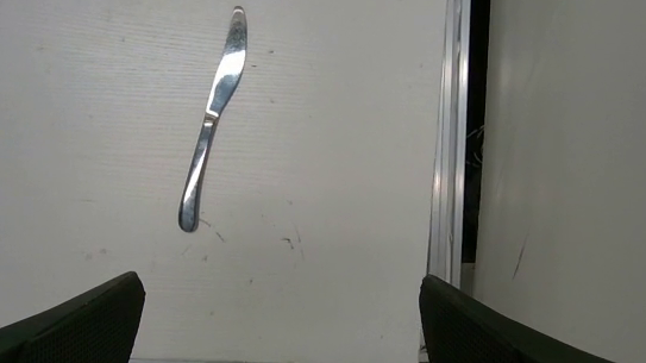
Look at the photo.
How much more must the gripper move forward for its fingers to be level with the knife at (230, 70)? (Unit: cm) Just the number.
32.9
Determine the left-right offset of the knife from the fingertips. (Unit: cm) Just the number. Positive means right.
-6.5
